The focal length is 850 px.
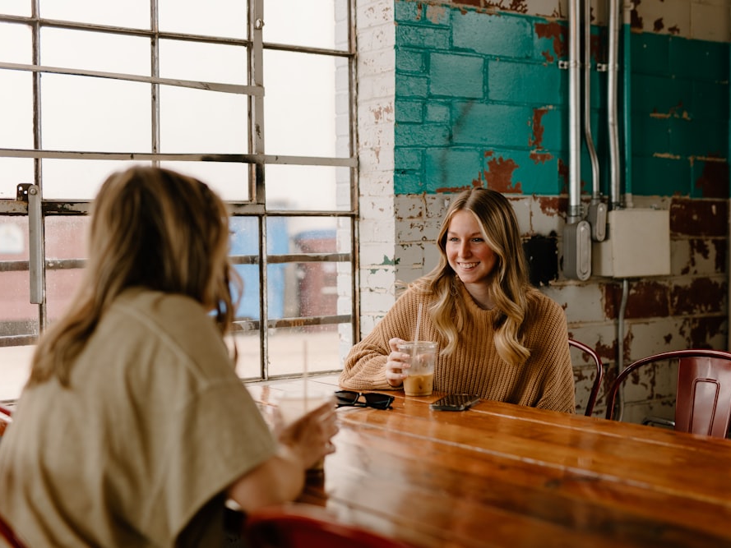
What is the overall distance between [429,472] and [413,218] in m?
1.63

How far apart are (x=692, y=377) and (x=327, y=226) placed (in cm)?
144

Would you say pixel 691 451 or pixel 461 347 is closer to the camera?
pixel 691 451

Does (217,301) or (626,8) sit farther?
(626,8)

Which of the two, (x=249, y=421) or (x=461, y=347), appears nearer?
(x=249, y=421)

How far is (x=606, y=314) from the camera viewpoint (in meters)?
3.55

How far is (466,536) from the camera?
125 centimetres

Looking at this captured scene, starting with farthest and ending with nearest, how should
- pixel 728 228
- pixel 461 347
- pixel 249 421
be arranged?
pixel 728 228 > pixel 461 347 > pixel 249 421

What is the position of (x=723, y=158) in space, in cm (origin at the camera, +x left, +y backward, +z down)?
(-163, -387, -53)

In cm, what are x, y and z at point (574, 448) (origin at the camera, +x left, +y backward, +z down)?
(-43, -176, 36)

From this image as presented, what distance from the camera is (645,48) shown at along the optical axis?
3.62 metres

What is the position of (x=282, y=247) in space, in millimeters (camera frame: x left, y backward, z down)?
(307, -3128, -97)

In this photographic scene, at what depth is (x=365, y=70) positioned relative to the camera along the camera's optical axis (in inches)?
125

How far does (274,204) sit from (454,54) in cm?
88

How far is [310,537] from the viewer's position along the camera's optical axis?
103 centimetres

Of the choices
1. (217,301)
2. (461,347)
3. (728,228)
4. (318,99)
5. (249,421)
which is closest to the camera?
(249,421)

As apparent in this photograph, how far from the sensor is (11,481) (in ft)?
4.33

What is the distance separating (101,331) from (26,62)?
1.68 metres

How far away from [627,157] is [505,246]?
3.84ft

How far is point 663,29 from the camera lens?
3.67 metres

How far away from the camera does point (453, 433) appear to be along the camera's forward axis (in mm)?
1906

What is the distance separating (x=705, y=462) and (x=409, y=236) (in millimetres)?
1625

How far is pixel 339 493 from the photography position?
1.49 meters
